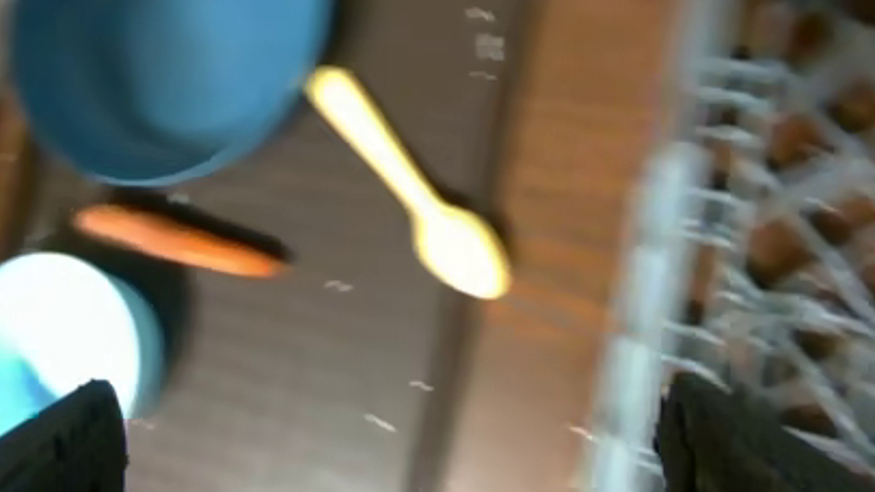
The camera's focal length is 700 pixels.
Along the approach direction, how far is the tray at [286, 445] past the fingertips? 22.1 centimeters
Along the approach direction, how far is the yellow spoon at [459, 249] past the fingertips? 24.3 centimeters
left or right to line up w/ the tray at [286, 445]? left
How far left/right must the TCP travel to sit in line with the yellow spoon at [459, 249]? 4.0 centimeters right
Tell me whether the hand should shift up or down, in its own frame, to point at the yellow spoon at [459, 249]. down
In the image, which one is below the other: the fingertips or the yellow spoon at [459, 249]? the fingertips
